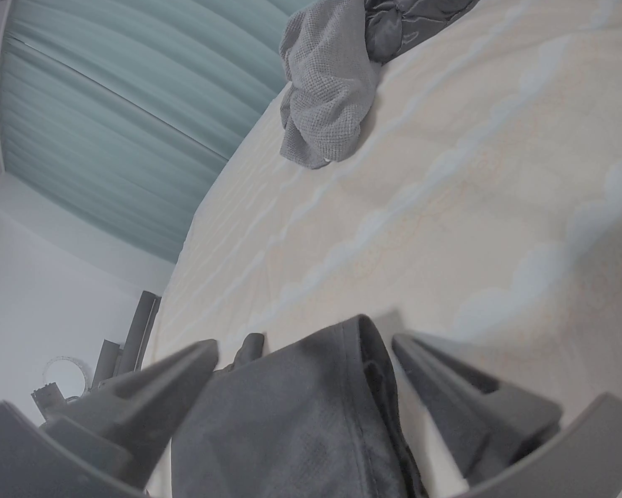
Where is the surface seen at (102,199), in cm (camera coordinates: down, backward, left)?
(-43.6, -152.7, 200.2)

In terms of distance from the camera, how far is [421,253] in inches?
4.11

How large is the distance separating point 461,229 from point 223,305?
0.922 ft

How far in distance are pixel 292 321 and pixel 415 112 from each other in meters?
0.186

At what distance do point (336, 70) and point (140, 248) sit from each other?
9.140ft

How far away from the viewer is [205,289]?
38.9 cm

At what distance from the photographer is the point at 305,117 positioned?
0.180 metres

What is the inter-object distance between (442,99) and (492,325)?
0.149 meters

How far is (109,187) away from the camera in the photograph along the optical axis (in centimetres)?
144.5

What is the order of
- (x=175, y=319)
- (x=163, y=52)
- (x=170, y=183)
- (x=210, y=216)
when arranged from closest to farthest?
(x=175, y=319) → (x=210, y=216) → (x=163, y=52) → (x=170, y=183)

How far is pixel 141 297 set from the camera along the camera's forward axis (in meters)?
1.959

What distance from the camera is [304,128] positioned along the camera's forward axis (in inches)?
7.30

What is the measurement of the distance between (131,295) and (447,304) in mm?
2984

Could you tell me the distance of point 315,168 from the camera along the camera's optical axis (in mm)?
226

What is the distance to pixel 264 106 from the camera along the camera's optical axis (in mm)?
1184

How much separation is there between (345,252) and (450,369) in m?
0.096

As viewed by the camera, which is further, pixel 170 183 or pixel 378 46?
pixel 170 183

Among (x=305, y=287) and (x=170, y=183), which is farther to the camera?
(x=170, y=183)

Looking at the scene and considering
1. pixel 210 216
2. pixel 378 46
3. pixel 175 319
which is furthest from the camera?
pixel 210 216

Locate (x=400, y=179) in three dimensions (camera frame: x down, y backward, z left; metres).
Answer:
(-0.045, -0.133, -0.059)

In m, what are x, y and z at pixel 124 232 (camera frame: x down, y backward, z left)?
(-0.148, -1.883, 2.020)

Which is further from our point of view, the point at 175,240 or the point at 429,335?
the point at 175,240

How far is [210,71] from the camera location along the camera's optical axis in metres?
0.963
